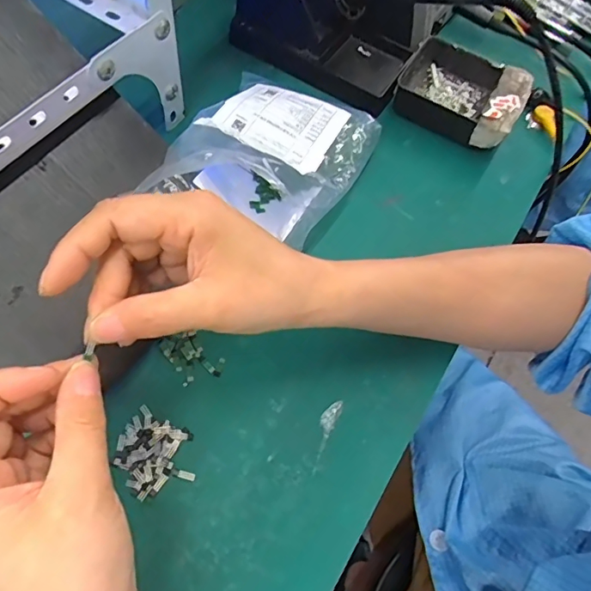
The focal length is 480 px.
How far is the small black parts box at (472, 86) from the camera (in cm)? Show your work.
Opposite edges: (400, 73), (520, 116)
Actual size ≈ 10.7 cm
Size in the image = √((520 - 400)² + (116 - 73)²) = 127 px
Distance from the camera = focal length × actual size / size in the image = 480 × 10.7 / 127 = 40.4 cm
